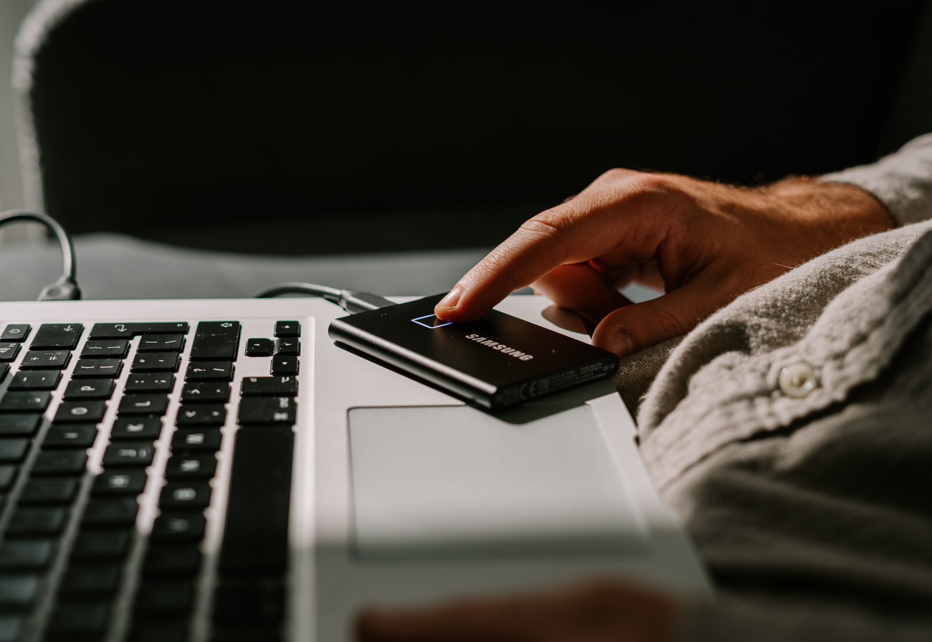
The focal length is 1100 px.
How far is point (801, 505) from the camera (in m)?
0.275
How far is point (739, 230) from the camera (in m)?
0.424
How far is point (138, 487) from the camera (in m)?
0.281
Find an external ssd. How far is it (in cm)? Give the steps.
Position in the image: (475, 353)
Edge pixels: (329, 330), (609, 375)
Size in pixels = √((609 − 329)² + (375 − 330)²) = 284 px
Physical size ≈ 8.8 cm
Distance = focal length × physical size / size in pixels = 1100 × 8.8 / 284 = 34.1 cm
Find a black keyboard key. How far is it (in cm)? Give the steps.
Position in the image: (258, 501)
Edge pixels: (249, 570), (269, 427)
Size in pixels = √((269 − 249)² + (570 − 427)²) = 144 px
Physical size ≈ 3.7 cm
Distance = focal length × physical size / size in pixels = 1100 × 3.7 / 144 = 28.3 cm
